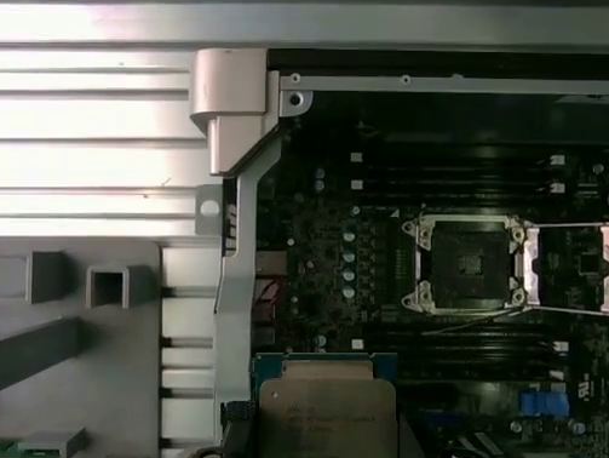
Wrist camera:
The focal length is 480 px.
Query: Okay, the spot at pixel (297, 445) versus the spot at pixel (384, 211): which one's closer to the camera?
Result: spot at pixel (297, 445)
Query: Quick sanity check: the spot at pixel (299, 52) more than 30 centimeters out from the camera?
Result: No
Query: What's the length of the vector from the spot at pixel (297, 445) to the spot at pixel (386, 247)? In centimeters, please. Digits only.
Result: 22.7
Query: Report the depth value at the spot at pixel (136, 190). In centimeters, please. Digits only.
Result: 38.4
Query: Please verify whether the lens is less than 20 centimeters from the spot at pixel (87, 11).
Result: No
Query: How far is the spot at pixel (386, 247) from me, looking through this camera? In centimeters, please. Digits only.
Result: 36.0
